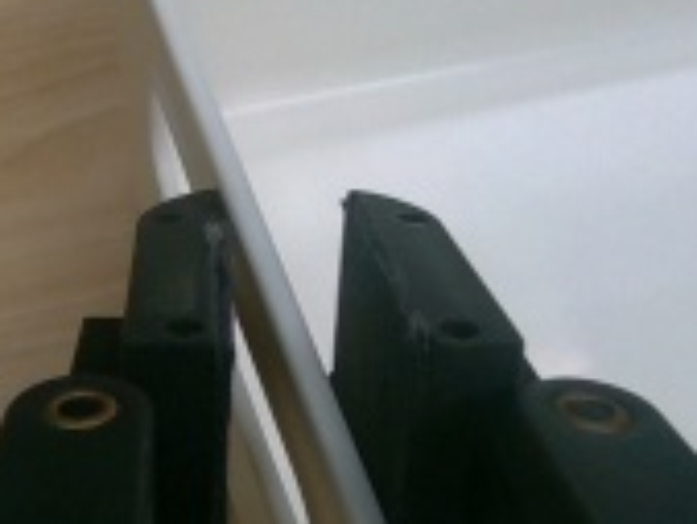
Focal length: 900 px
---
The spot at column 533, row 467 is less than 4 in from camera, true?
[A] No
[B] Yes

[B] Yes

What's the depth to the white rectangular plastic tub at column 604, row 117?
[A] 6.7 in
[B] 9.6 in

[B] 9.6 in

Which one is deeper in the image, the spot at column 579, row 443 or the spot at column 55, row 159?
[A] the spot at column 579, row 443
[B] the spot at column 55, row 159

[B] the spot at column 55, row 159

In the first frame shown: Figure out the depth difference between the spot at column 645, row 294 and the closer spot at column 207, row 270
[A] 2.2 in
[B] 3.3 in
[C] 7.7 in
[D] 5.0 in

[D] 5.0 in

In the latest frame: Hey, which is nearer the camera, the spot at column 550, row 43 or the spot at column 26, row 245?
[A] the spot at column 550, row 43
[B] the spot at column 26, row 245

[B] the spot at column 26, row 245

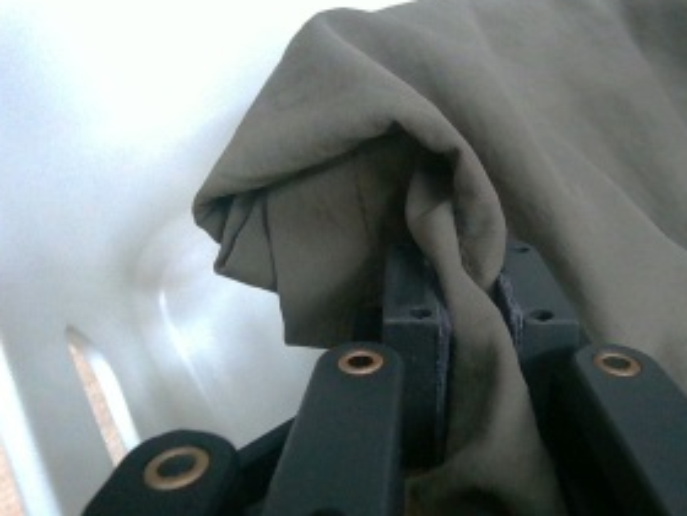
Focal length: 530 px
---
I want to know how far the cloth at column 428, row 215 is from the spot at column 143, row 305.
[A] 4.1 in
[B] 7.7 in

[A] 4.1 in

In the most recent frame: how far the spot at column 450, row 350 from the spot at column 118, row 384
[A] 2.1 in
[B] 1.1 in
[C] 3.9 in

[C] 3.9 in

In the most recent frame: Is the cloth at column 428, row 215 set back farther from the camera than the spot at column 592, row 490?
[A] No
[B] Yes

[B] Yes

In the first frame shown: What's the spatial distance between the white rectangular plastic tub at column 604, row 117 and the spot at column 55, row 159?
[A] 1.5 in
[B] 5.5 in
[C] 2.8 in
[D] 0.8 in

[B] 5.5 in

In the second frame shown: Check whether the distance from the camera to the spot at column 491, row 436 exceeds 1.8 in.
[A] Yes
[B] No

[A] Yes

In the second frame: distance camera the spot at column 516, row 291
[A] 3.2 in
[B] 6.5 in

[A] 3.2 in

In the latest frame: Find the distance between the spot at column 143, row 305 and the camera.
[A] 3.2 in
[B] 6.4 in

[B] 6.4 in

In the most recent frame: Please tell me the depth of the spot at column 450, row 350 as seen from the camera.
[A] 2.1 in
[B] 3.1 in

[B] 3.1 in

